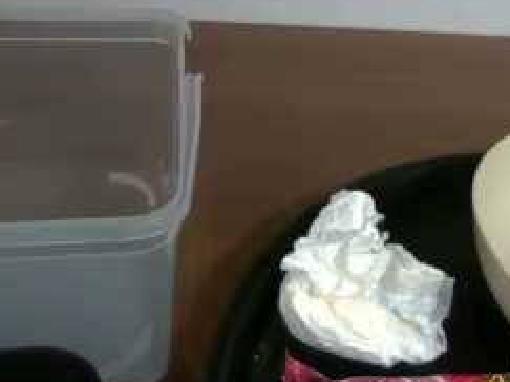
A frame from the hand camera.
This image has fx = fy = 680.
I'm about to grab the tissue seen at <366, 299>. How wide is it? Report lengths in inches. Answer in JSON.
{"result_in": 3.0}

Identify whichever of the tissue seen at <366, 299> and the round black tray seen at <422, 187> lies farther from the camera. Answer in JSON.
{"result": "round black tray"}

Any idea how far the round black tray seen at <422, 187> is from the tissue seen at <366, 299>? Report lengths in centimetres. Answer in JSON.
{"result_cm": 12.9}

